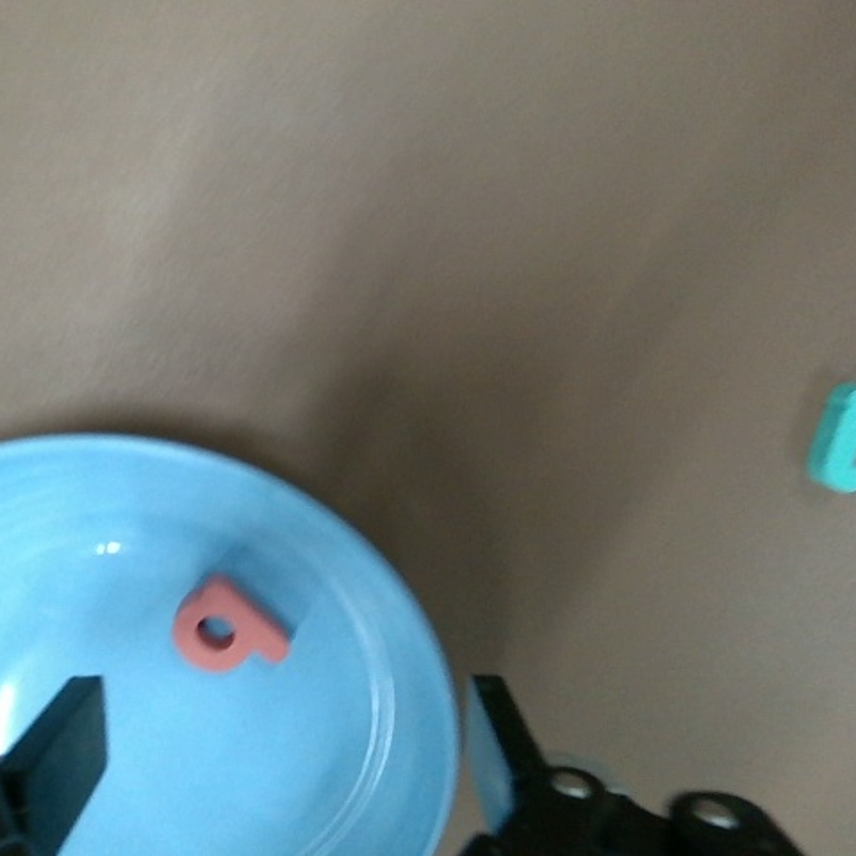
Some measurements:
forward gap from the gripper tips along the tool axis to the blue plate at 24,566: 4 cm.
Up or down in image to aim the fingers at the blue plate at 24,566: Up.
lateral gap from the fingertips to the blue plate at 24,566: Left: 8 cm.
